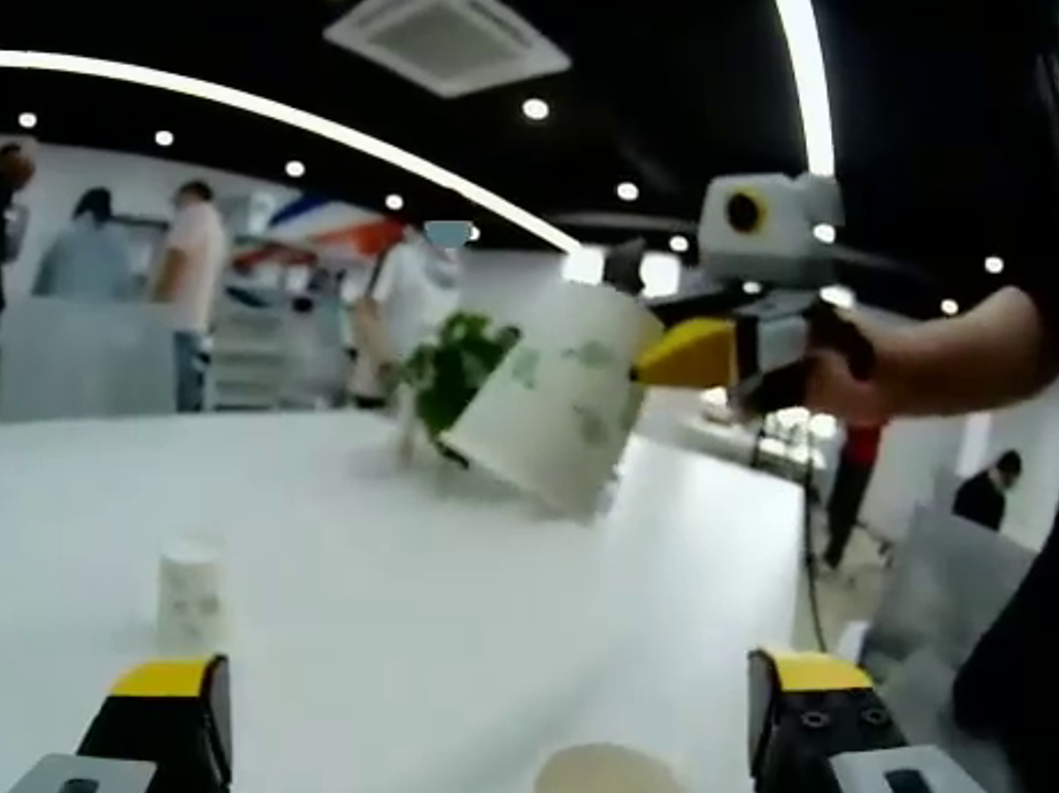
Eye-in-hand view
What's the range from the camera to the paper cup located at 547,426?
17.3 cm.
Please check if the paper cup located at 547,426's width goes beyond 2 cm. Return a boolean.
True
